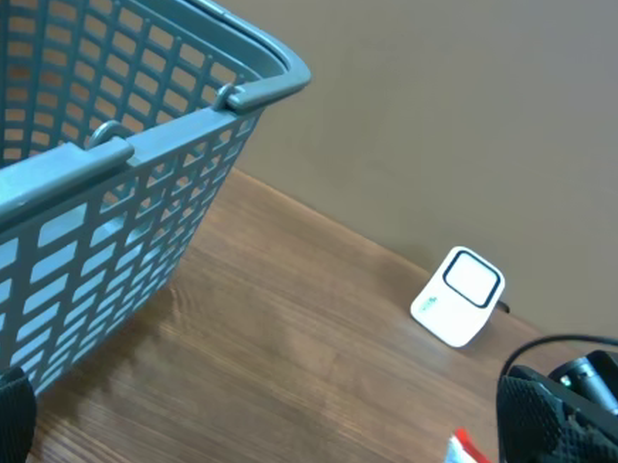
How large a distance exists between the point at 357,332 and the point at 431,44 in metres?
0.386

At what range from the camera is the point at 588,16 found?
0.568 m

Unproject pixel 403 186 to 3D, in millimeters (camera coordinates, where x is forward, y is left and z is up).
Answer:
(724, -143, 70)

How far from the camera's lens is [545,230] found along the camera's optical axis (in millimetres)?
717

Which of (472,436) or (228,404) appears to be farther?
(472,436)

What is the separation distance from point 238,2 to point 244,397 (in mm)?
516

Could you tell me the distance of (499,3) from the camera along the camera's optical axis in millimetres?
577

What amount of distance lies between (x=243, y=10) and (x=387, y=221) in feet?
1.271

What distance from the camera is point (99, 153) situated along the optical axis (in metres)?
0.152

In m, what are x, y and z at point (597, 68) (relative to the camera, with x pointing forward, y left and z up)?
(0.594, -0.356, 0.202)

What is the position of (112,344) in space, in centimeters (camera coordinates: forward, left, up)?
(41.2, 18.2, -10.5)

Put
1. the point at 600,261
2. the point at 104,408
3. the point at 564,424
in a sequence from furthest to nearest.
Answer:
the point at 600,261 > the point at 104,408 > the point at 564,424

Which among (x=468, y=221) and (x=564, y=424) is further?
(x=468, y=221)

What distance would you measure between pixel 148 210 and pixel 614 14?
593 mm

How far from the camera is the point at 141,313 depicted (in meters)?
0.453

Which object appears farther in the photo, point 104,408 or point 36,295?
point 104,408

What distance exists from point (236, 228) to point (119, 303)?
305mm

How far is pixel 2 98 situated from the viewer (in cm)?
43.6

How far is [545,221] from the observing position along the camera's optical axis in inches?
27.96

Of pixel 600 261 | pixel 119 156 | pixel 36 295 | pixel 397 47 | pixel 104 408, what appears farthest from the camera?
pixel 600 261

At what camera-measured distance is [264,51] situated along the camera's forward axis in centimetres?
38.7

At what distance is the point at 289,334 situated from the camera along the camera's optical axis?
0.529m

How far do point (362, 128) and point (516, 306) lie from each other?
40.1 cm
